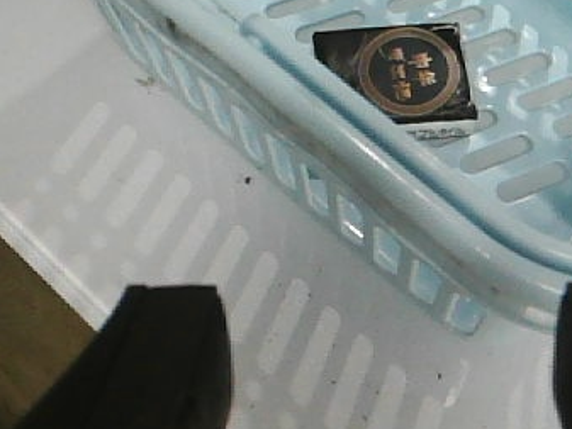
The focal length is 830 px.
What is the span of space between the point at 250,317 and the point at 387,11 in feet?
0.570

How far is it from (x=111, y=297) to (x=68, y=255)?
29 mm

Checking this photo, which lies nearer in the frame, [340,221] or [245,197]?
[340,221]

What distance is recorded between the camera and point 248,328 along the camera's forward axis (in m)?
0.382

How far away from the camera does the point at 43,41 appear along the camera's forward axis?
439 mm

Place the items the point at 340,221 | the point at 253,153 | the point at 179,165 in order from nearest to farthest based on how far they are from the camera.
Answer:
the point at 340,221, the point at 253,153, the point at 179,165

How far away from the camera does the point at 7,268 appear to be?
4.212 ft

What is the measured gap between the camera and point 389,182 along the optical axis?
20.2cm

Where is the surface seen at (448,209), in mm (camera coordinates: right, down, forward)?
(39, -1, 198)

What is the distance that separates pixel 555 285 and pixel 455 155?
0.212 metres

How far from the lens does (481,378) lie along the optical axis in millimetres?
370

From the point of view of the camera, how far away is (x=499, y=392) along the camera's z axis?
1.207 feet

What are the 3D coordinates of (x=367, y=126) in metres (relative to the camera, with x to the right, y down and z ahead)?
(0.020, -0.022, 0.207)

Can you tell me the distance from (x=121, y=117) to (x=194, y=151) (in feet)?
0.135

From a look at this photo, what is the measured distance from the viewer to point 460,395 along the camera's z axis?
36.8 cm

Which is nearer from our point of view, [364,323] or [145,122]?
[364,323]

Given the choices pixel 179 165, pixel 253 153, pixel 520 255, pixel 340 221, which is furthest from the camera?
pixel 179 165

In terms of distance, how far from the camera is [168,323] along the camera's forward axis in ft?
0.348

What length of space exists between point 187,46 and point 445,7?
0.788 ft

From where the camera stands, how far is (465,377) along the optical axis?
1.216 ft

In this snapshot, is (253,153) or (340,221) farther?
(253,153)

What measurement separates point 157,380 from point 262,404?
0.925 feet

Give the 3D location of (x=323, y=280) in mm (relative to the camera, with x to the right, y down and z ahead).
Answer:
(17, 30, 388)
